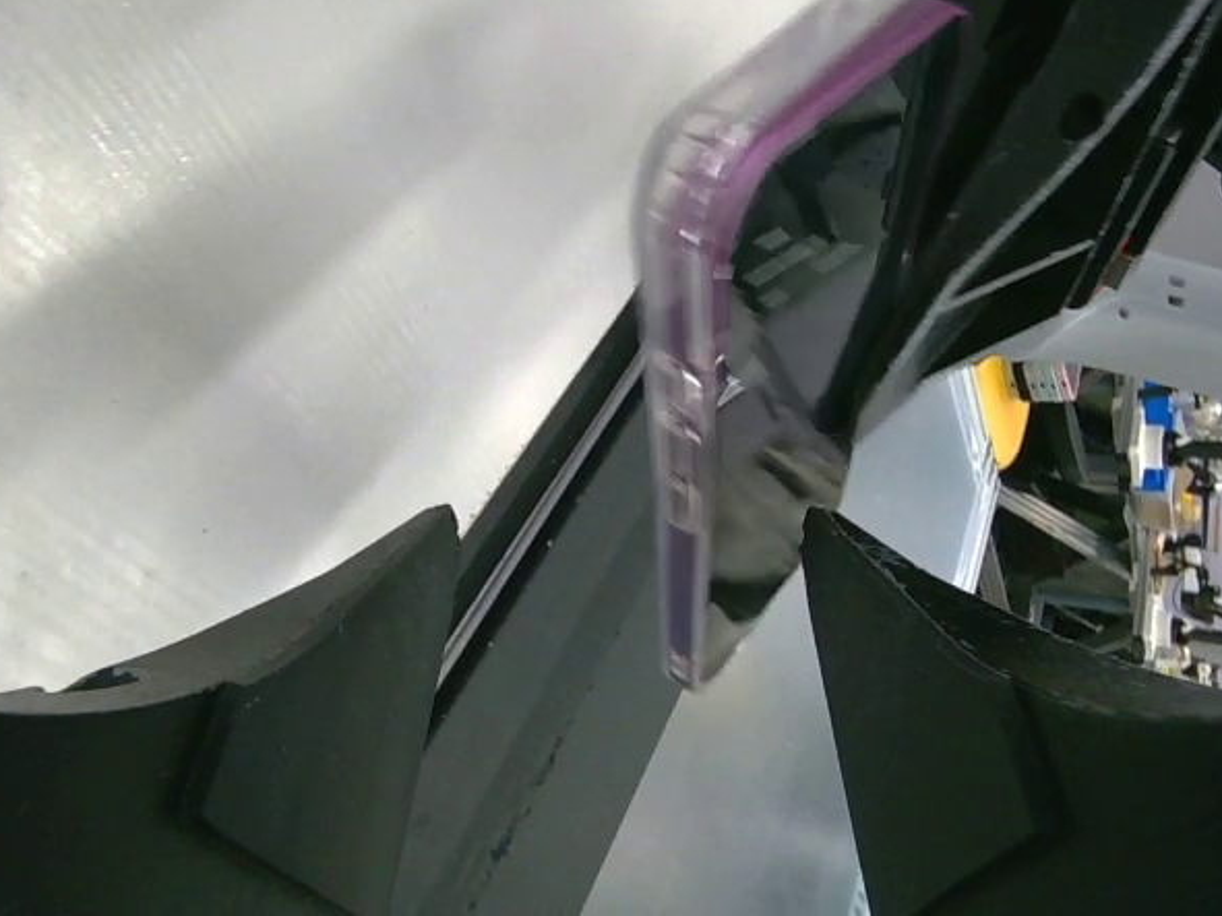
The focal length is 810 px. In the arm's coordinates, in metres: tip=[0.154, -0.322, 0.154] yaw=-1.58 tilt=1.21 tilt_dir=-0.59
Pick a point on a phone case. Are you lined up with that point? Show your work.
Phone case: pixel (708, 160)
Where the gripper would land if lowered straight down: (629, 525)
Gap right in the picture ≈ -0.036 m, ignoring height (the point only appears right of the landing spot because of the viewpoint)
Gap up in the picture ≈ 0.050 m
Picture right, in the arm's axes = (cos(yaw), sin(yaw)) = (cos(-1.58), sin(-1.58)) = (-0.009, -1.000)
Picture up, in the arm's axes = (-sin(yaw), cos(yaw)) = (1.000, -0.009)
Move = gap right × picture right + gap up × picture up = -0.036 × (-0.009, -1.000) + 0.050 × (1.000, -0.009) = (0.050, 0.036) m
Goal = tip + move = (0.154, -0.322) + (0.050, 0.036) = (0.204, -0.286) m
Distance to move = √(0.050² + 0.036²) = 0.062 m
Lined up (within 0.02 m)? 0.062 ≥ 0.02, so no
